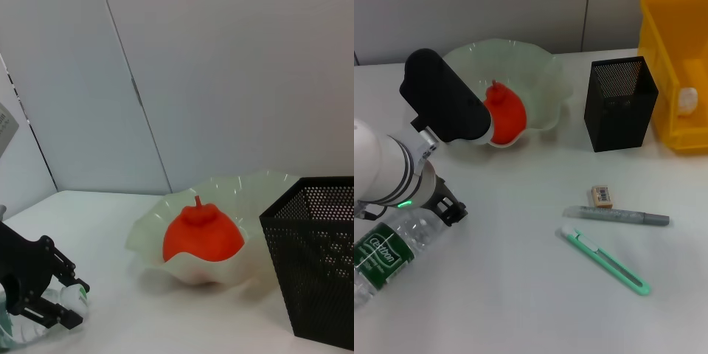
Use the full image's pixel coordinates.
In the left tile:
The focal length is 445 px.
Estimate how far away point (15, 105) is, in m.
1.040
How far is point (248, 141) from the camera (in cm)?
62.4
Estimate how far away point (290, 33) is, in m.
0.517
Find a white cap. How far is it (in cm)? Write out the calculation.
Pixel: (78, 294)
Edge pixels: (59, 300), (87, 300)
Apparent span = 87 - 59 = 28 px
Actual span ≈ 2.9 cm
Distance = focal length * actual span / apparent span = 445 * 2.9 / 28 = 46.1 cm
